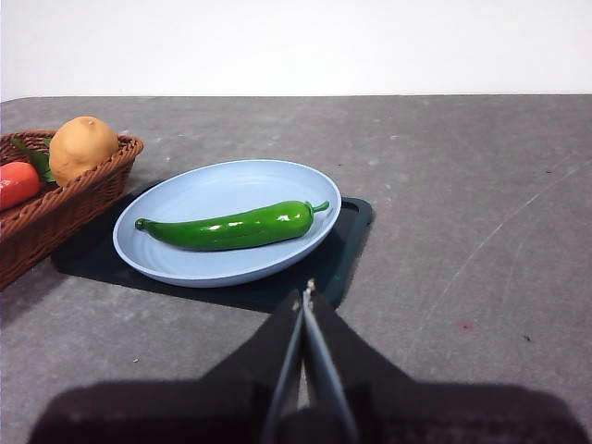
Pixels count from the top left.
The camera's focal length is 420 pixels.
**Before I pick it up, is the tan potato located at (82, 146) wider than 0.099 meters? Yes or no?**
No.

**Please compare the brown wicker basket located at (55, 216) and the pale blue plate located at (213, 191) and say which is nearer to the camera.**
The brown wicker basket.

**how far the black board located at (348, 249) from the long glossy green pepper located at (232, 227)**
About 0.098 meters.

